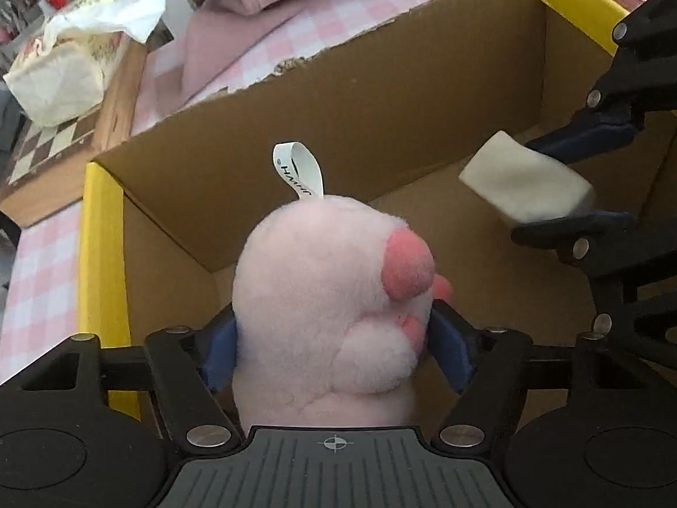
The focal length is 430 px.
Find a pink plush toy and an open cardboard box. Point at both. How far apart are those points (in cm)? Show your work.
Pink plush toy: pixel (324, 303), depth ≈ 11.4 cm
Open cardboard box: pixel (335, 106), depth ≈ 19.2 cm
Offset across the image ≈ 7.0 cm
Depth offset = 19.2 - 11.4 = 7.8 cm
Distance = √(offset across the image² + depth offset²) = √(7.0² + 7.8²) = 10.5 cm
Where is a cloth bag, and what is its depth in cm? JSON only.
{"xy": [64, 72], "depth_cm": 30.3}
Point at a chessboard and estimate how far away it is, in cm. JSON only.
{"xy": [45, 147], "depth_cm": 34.2}
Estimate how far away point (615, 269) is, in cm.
10.2
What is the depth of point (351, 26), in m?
0.378
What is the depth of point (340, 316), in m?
0.114
